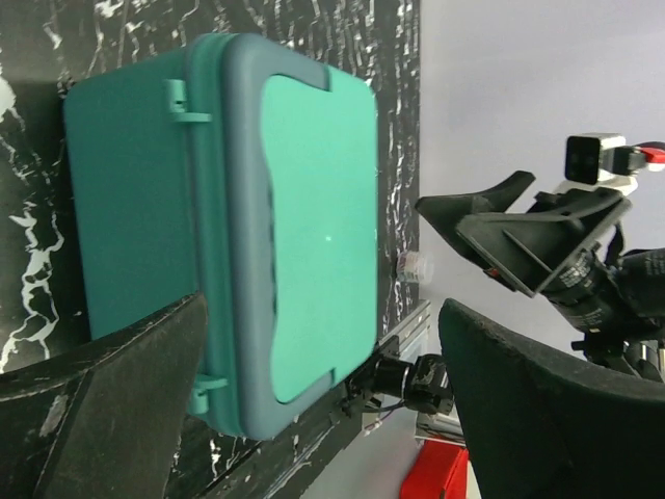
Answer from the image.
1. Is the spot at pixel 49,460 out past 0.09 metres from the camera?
No
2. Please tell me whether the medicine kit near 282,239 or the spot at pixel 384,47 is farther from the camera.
The spot at pixel 384,47
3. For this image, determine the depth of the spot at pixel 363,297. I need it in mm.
300 millimetres
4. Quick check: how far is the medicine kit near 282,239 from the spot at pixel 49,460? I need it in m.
0.155 metres
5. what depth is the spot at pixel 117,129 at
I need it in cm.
22.2 centimetres
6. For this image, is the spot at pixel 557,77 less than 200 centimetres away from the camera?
Yes
